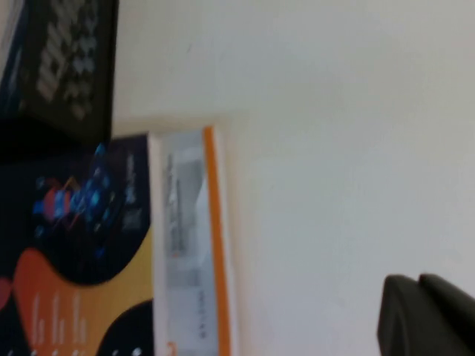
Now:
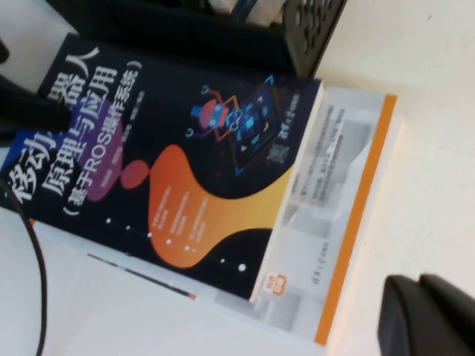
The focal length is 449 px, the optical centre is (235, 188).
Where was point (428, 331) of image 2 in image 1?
on the gripper
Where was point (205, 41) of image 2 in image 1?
out of view
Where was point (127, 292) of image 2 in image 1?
out of view
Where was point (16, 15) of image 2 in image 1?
out of view
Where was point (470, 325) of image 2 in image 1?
on the gripper
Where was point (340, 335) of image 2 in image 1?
out of view
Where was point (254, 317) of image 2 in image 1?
out of view
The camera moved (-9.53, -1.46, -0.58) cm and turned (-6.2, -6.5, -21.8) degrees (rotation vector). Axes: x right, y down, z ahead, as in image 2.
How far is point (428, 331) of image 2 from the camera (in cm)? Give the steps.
In image 1: it moves with the camera, so can't triangulate
Estimated depth ~ 8.7 cm
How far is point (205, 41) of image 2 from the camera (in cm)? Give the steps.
In image 1: out of view, so can't triangulate
Estimated depth ~ 35.9 cm
